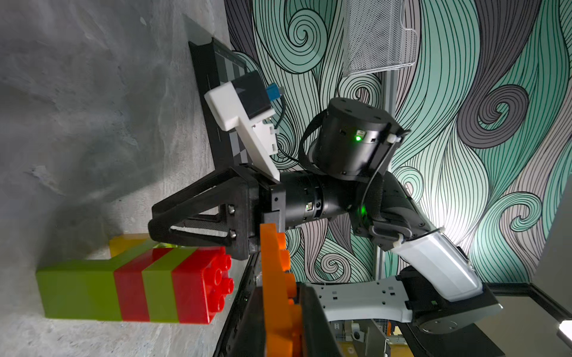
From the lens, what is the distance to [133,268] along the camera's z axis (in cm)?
11.6

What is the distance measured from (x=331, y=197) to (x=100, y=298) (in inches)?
7.78

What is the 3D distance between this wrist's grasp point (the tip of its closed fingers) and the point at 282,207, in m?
0.09

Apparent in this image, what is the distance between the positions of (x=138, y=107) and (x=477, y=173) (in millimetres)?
854

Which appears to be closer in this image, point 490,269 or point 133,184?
point 133,184

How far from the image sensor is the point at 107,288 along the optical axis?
11.6 cm

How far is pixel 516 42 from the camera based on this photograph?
0.50m

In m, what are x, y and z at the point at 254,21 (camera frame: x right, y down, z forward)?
(-0.074, -0.400, 0.534)

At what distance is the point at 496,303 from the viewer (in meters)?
0.29

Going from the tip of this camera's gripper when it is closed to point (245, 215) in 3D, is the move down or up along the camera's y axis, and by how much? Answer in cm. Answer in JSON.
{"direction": "up", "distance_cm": 2.3}

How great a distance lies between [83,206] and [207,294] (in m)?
0.13

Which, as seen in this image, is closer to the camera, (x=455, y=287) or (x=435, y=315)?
(x=455, y=287)

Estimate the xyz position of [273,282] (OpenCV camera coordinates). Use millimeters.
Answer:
(-3, 37, 79)

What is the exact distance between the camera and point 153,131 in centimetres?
23.0

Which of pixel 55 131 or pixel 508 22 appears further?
pixel 508 22

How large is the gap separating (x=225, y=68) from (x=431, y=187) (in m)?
0.68

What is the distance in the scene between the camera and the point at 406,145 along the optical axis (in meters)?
0.60

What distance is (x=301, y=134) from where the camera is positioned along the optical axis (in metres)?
0.62

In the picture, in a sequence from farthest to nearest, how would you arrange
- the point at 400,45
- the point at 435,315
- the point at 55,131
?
the point at 400,45 → the point at 435,315 → the point at 55,131

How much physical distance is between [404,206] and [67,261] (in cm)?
30.2

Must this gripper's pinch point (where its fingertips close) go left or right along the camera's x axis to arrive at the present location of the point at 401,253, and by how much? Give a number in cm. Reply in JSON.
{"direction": "right", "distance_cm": 15.2}

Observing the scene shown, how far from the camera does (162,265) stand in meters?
0.12

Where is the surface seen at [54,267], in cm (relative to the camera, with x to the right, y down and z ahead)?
(-14.4, 5.1, 12.6)

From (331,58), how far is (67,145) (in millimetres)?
576

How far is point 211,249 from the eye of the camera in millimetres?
135

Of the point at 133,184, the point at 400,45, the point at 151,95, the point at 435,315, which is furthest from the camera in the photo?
the point at 400,45

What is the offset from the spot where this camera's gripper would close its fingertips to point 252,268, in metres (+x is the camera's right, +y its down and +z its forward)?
(-0.078, 0.162, 0.432)
